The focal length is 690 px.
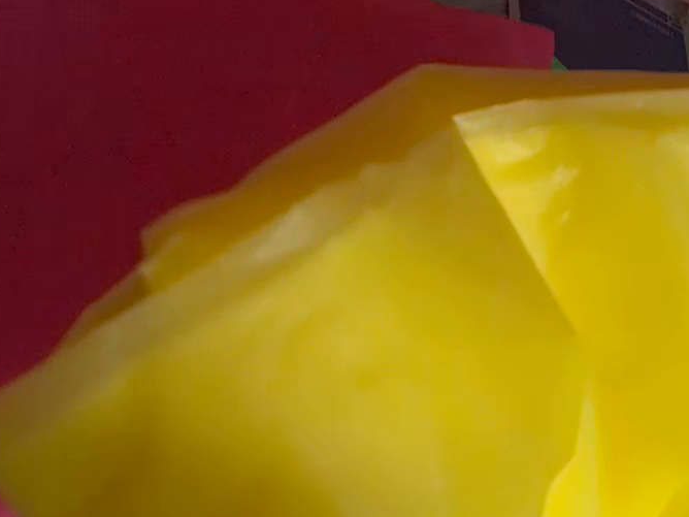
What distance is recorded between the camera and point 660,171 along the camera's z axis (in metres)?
0.105

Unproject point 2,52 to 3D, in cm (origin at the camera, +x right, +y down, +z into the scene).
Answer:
(-9.4, -5.1, 21.9)

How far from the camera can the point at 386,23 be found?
28.4 cm

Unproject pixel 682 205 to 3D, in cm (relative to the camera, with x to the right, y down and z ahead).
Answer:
(5.4, -0.8, 10.7)

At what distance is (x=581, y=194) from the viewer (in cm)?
10.2

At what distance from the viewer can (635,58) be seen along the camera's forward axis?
548 millimetres

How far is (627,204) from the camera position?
0.103 meters

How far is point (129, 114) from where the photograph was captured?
8.98 inches

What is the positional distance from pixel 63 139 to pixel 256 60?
69 millimetres

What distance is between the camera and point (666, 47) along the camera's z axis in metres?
0.574

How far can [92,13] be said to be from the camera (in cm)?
23.3

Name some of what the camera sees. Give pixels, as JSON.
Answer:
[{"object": "red sheet", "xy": [81, 250]}]
